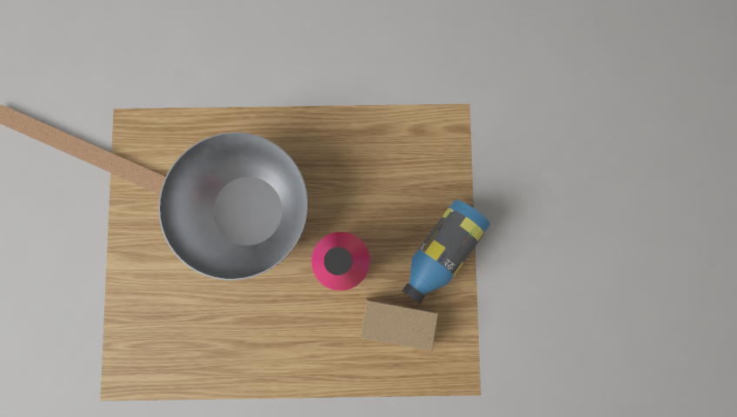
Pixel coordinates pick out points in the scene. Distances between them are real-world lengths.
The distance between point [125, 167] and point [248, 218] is 19.2 cm.
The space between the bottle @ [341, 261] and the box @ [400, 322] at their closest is 2.5 cm.
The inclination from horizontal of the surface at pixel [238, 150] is 56°.
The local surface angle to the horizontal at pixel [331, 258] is 0°.
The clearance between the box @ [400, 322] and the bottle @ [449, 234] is 0.7 cm.
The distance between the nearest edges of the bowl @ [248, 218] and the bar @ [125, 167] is 4.1 cm.
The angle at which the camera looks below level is 84°.
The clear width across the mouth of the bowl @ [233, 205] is 18.5 cm.
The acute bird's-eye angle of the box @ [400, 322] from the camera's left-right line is 10°.
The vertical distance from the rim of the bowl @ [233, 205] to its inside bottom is 7.2 cm.
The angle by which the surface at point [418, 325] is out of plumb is 90°.
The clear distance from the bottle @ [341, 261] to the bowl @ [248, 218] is 2.7 cm.
